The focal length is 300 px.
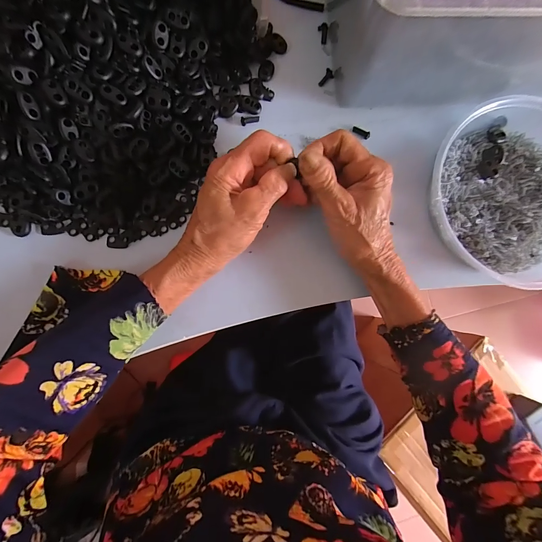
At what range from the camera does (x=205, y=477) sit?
0.318 m

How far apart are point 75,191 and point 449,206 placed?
362mm

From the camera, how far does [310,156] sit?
223 mm

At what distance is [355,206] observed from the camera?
0.242m

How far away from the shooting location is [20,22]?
0.220 meters

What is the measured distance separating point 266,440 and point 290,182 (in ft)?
0.954

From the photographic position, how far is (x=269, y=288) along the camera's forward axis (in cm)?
30.7

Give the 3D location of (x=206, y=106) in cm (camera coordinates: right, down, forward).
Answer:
(-6.2, -15.7, 28.8)

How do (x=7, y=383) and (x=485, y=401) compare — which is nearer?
(x=7, y=383)

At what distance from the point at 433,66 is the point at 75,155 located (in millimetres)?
315

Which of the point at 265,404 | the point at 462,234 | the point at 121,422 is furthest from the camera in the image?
the point at 121,422

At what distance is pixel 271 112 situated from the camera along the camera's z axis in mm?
311

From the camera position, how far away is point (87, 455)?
644 millimetres

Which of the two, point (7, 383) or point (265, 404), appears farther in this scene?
point (265, 404)

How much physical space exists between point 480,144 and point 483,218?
0.265 ft

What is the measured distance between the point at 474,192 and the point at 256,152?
0.804ft

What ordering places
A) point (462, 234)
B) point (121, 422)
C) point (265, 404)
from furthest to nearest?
point (121, 422), point (265, 404), point (462, 234)

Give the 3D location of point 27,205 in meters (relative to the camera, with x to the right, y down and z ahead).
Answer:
(-0.208, -0.056, 0.258)

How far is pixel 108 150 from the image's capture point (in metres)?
0.260

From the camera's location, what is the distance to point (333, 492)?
312mm

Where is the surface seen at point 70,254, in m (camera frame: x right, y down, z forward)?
(-0.181, -0.015, 0.272)

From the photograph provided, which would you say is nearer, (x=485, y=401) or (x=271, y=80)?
(x=485, y=401)

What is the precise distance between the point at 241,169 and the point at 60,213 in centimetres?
16.5
